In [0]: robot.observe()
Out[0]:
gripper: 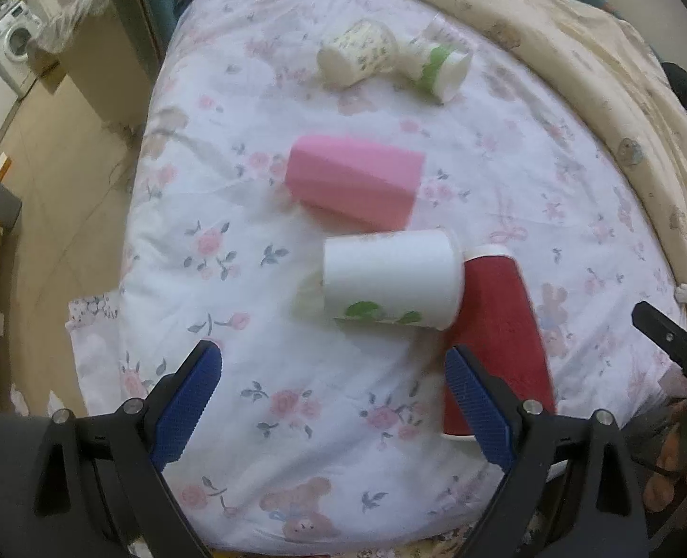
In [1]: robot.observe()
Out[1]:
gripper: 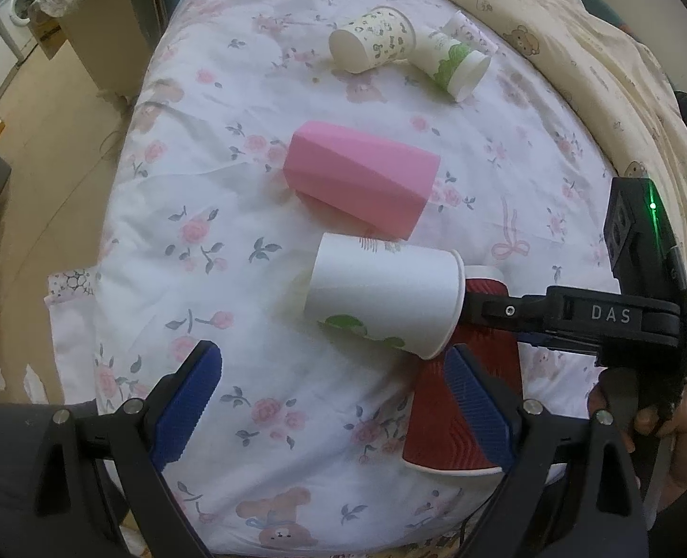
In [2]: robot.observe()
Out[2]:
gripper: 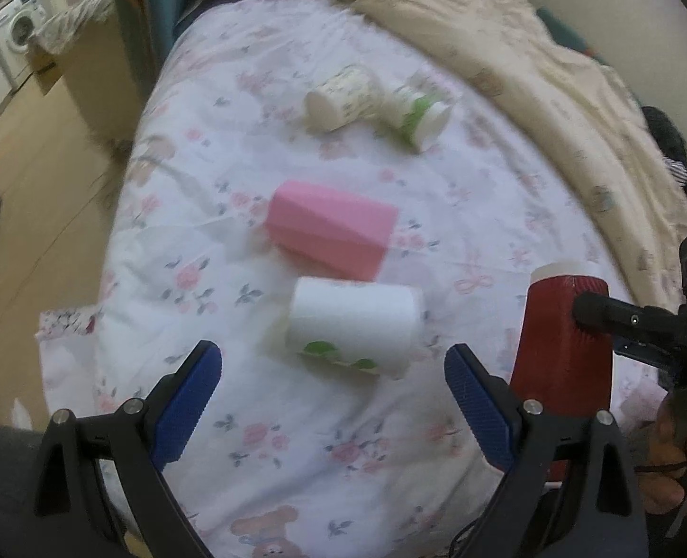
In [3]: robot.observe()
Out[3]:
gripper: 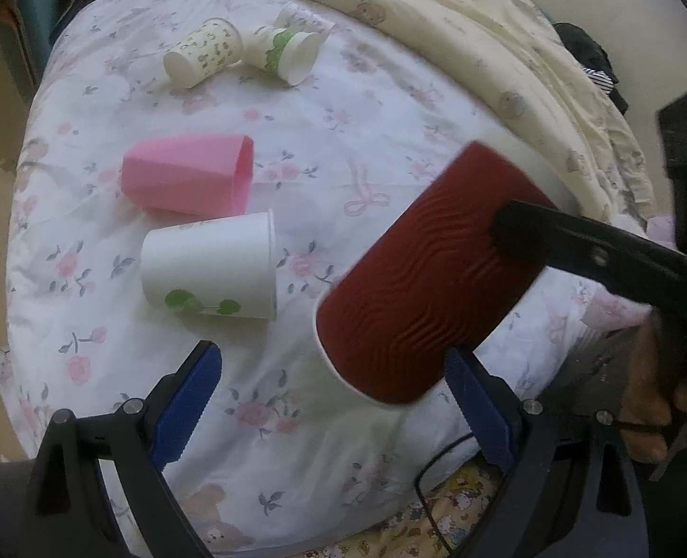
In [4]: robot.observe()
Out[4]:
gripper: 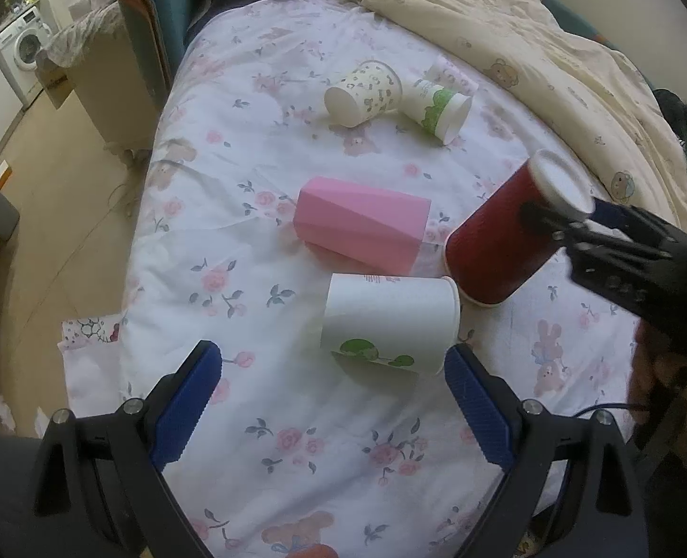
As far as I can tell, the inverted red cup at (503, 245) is 0.19 meters from the camera.
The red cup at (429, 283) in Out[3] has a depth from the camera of 0.11 meters.
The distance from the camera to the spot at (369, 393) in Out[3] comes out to 0.14 meters.
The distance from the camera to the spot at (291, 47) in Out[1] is 0.24 meters.
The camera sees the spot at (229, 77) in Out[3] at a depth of 0.26 meters.
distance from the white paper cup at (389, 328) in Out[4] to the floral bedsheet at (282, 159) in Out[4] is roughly 0.20 meters
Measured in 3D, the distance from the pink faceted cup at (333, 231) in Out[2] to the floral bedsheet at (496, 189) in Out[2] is 0.28 meters.
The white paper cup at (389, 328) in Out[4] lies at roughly 0.17 meters from the camera.
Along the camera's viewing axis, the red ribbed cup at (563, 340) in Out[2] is 0.13 meters out.
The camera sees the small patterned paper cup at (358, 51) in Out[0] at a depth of 0.23 meters.
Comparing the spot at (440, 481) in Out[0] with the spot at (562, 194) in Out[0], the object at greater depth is the spot at (562, 194) in Out[0].
